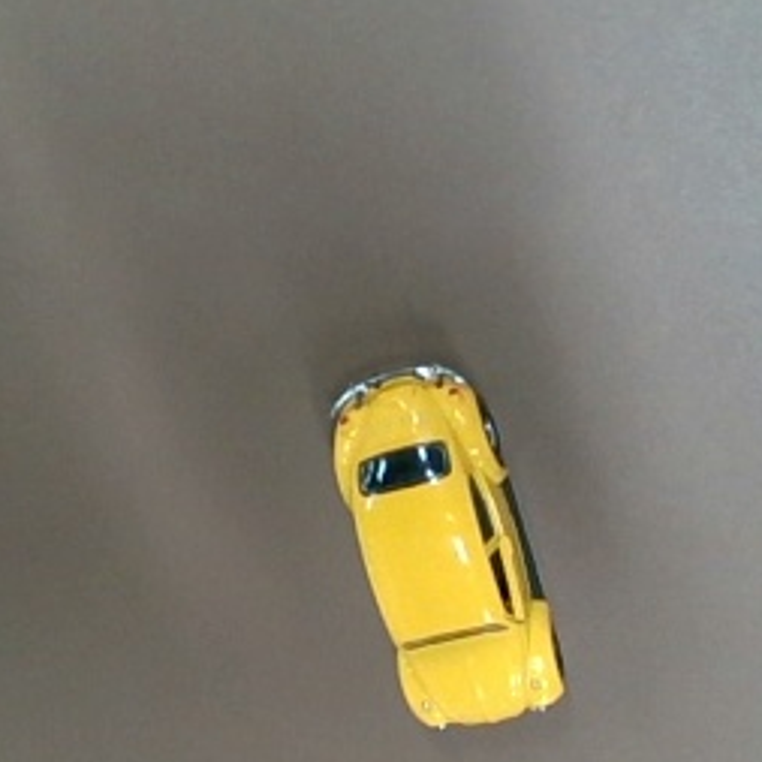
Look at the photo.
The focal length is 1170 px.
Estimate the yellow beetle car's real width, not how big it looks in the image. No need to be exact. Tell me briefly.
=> The true width of the yellow beetle car is 5 cm.
